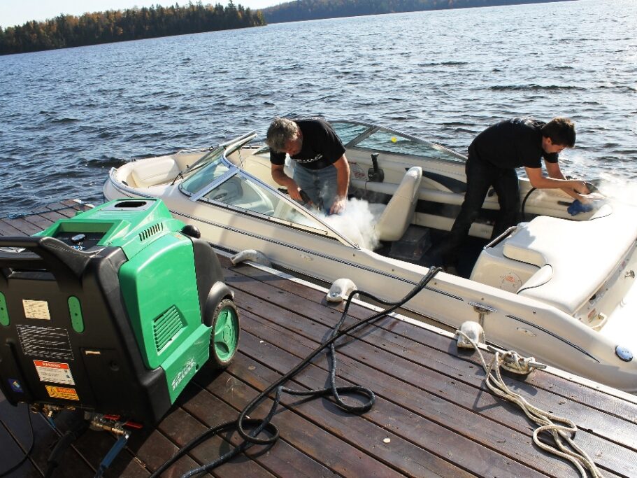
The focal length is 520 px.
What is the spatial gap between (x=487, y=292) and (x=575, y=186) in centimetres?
164

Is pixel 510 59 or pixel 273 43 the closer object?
pixel 510 59

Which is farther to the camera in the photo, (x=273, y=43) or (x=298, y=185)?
(x=273, y=43)

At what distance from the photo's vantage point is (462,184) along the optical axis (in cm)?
540

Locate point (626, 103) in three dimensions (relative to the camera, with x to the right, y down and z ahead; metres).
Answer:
(8.43, -3.70, 14.21)

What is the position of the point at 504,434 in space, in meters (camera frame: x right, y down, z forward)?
(0.98, 1.03, 2.74)

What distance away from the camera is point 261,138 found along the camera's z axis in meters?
13.7

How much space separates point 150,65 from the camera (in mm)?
36512

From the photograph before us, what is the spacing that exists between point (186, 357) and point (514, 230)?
9.86ft

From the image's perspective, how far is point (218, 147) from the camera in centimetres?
592

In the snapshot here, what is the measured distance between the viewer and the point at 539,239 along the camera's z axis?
13.5 ft

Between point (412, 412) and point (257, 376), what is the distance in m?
0.99

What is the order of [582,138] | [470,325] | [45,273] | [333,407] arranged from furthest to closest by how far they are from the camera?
[582,138]
[470,325]
[333,407]
[45,273]

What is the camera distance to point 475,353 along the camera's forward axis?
3406 mm

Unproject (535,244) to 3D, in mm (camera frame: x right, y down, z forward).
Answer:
(1694, 44, 4059)

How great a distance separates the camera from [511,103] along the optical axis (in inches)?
594

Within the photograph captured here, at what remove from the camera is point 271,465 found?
2.65m

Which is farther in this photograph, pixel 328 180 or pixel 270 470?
pixel 328 180

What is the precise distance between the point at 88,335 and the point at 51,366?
289mm

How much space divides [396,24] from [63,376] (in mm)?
68574

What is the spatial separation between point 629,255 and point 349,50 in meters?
34.1

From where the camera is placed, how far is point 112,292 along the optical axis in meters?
2.27

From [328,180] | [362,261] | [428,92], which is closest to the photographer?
[362,261]
